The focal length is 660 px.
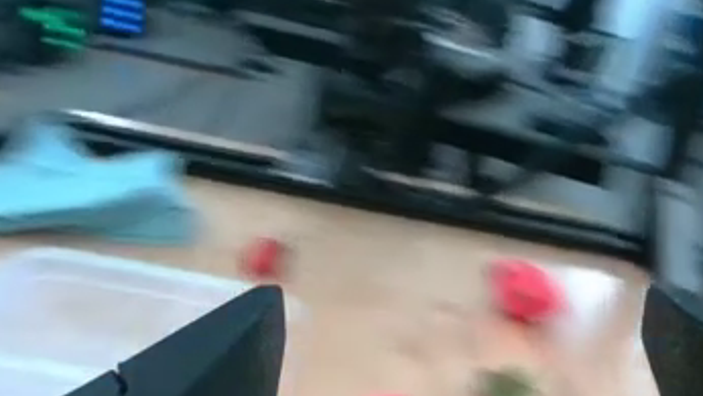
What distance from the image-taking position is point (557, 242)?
779 millimetres

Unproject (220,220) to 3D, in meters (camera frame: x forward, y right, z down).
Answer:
(0.664, -0.127, 0.022)

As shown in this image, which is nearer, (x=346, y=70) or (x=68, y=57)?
(x=346, y=70)

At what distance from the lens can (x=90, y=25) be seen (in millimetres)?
3925

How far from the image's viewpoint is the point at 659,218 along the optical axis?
73.0 centimetres

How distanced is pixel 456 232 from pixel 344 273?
0.201 m

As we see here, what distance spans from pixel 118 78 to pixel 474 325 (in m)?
3.697

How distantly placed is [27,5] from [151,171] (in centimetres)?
366.9

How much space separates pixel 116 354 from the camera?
0.422m

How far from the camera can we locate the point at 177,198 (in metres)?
0.592

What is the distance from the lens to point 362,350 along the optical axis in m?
0.477

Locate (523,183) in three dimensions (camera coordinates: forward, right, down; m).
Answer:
(0.852, 0.228, -0.019)

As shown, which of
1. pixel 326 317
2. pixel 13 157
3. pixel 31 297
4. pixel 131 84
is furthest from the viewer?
pixel 131 84

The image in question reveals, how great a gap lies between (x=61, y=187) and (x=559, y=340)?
46.2 centimetres

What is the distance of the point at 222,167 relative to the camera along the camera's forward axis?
776 mm

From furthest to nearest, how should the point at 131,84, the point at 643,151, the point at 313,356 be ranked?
the point at 131,84
the point at 643,151
the point at 313,356

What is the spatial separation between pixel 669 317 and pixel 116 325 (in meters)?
0.386

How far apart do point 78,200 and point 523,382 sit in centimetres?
39.0

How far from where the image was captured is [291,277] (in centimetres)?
57.1

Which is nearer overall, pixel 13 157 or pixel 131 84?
pixel 13 157

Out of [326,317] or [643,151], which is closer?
[326,317]

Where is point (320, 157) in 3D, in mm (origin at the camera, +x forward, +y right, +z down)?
(818, -37, -50)

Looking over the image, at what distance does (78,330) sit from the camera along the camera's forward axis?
42.4cm
